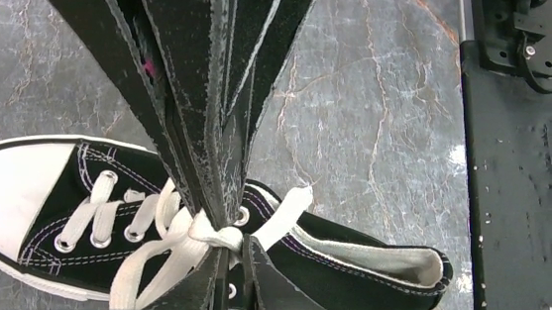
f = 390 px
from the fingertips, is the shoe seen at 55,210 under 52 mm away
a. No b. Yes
a. No
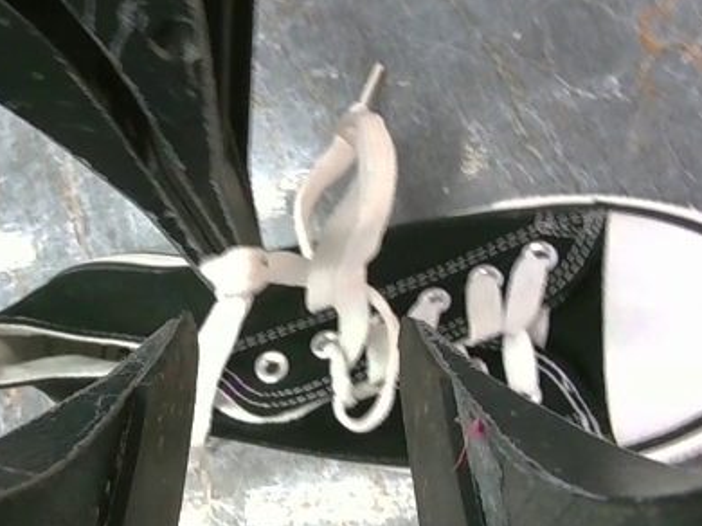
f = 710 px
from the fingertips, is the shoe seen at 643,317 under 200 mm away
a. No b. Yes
b. Yes
